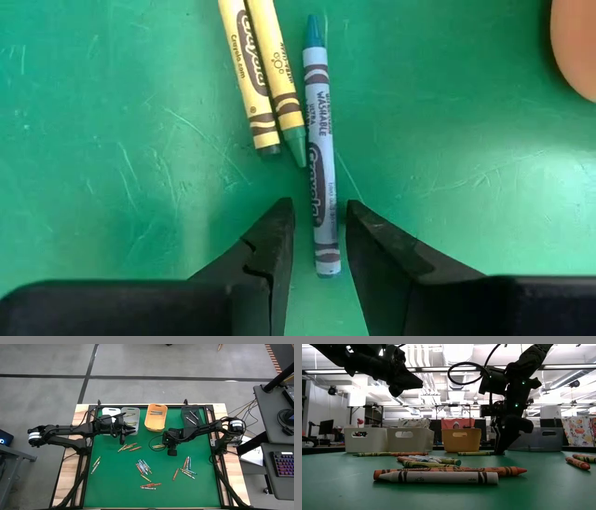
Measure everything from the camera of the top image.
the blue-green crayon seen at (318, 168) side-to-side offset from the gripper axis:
left 0.003 metres
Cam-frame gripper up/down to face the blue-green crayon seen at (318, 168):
up
